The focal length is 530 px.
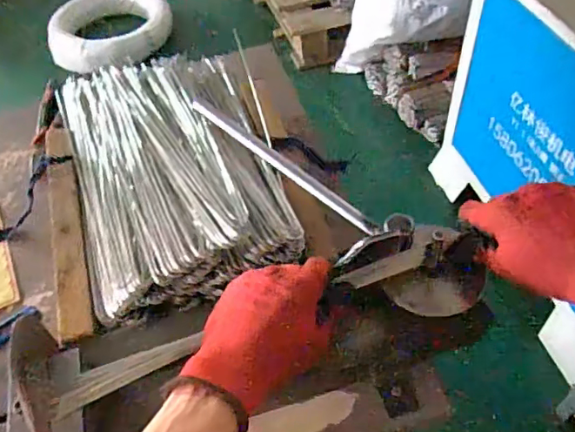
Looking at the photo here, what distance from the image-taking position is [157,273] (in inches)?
19.01

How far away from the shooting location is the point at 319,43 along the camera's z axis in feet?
5.825

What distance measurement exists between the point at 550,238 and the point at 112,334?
1.250ft

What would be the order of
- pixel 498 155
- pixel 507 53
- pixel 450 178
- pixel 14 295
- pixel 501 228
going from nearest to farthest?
pixel 501 228
pixel 14 295
pixel 507 53
pixel 498 155
pixel 450 178

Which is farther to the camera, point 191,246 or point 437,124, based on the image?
point 437,124

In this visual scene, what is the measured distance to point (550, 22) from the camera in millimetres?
930

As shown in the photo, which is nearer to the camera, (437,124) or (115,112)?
(115,112)

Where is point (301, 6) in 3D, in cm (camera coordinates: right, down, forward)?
(4.6, -69.6, 175.9)

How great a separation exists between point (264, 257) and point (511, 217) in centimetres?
21.6

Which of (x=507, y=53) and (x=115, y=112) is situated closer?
(x=115, y=112)

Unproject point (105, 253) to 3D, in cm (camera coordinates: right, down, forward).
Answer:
(-17.6, 3.7, 51.1)

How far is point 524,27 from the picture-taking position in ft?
3.253

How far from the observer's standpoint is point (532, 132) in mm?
1036

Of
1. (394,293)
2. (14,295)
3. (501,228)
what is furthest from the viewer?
(14,295)

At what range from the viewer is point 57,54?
5.815ft

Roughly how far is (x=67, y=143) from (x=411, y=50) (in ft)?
3.907

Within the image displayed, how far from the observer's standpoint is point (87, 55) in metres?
1.802

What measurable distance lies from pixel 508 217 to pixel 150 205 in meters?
0.332

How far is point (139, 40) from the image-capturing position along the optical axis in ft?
6.027

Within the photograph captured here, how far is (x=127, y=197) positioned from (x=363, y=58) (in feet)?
4.009

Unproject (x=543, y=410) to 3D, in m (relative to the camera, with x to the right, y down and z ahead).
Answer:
(0.224, 0.170, 0.462)

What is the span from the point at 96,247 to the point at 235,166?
0.530ft

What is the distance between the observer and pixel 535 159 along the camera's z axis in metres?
1.043
